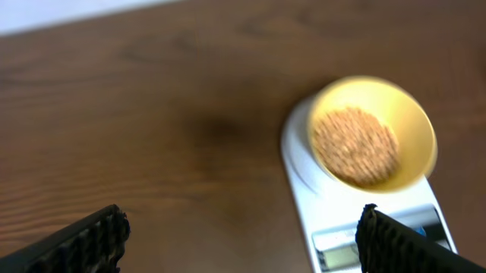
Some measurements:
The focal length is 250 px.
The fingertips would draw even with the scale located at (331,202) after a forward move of 0.142 meters.
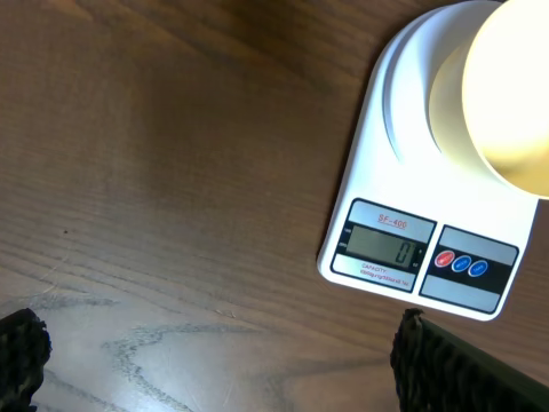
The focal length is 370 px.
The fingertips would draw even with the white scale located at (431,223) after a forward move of 0.162 meters.
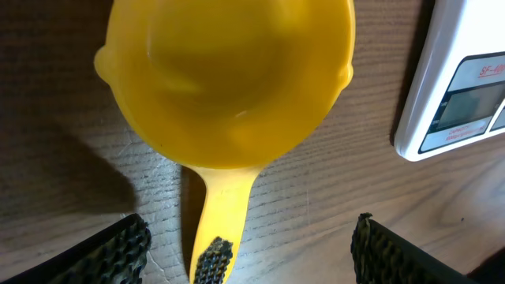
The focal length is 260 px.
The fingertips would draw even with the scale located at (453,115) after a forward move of 0.062 meters.
